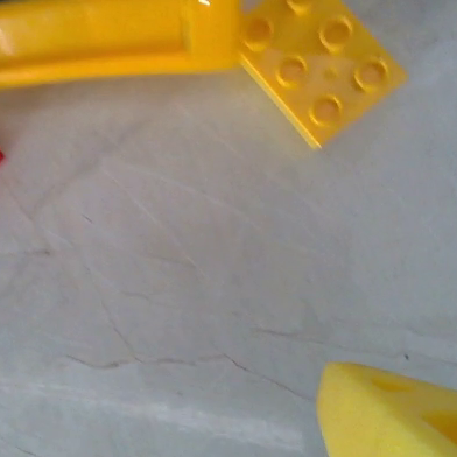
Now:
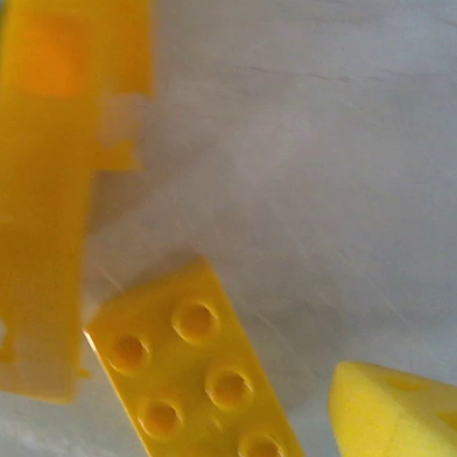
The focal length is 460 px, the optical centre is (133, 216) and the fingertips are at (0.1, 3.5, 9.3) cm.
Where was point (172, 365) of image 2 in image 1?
[291, 33]
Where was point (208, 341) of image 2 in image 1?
[313, 5]
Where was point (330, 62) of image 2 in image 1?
out of view
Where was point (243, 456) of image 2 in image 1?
[358, 78]
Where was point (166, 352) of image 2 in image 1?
[285, 24]
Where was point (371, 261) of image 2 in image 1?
out of view
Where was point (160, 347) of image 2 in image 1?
[280, 23]
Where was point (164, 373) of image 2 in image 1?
[287, 39]
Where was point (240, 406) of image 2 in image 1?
[347, 40]
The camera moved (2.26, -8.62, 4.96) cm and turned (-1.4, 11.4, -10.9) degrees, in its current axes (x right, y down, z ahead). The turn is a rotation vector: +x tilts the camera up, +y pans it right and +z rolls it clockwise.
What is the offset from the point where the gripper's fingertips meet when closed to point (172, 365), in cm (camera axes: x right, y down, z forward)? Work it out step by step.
Match in image 1: (291, 33)
Lens distortion: small
Without the rotation = (291, 33) rotated by (1.4, -11.4, 10.9) degrees = (226, 53)
Disparity in y = 53 - 365 = -312 px
Pixels from centre = 53 - 216 = -163 px
Depth = (focal length * move down - pixels from centre * move ahead) / disparity = (460 * (-8.62) - (-163) * 4.96) / (-312) = (-3965.2 - (-808.48)) / (-312) = -3156.72 / (-312) = 10.1 cm
Right of the camera = (x - centre x) * depth / focal length = (172 - 133) * 10.1 / 460 = 0.9 cm
Down from the camera = (y - centre y) * depth / focal length = (365 - 216) * 10.1 / 460 = 3.3 cm
From the fingertips = (right, down, depth) - fingertips = (0.9, 3.3, 10.1) - (0.1, 3.5, 9.3) = (0.8, -0.2, 0.8) cm
Would closing now pinch that exact spot? maybe
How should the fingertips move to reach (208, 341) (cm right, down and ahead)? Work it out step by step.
Match in image 1: (313, 5)
Lens distortion: small
Without the rotation = (313, 5) rotated by (1.4, -11.4, 10.9) degrees = (251, 33)
Disparity in y = 33 - 341 = -308 px
Pixels from centre = 33 - 216 = -183 px
Depth = (focal length * move down - pixels from centre * move ahead) / disparity = (460 * (-8.62) - (-183) * 4.96) / (-308) = (-3965.2 - (-907.68)) / (-308) = -3057.52 / (-308) = 9.9 cm
Right of the camera = (x - centre x) * depth / focal length = (208 - 133) * 9.9 / 460 = 1.6 cm
Down from the camera = (y - centre y) * depth / focal length = (341 - 216) * 9.9 / 460 = 2.7 cm
From the fingertips = (right, down, depth) - fingertips = (1.6, 2.7, 9.9) - (0.1, 3.5, 9.3) = (1.5, -0.8, 0.6) cm
Would closing now pinch that exact spot? maybe
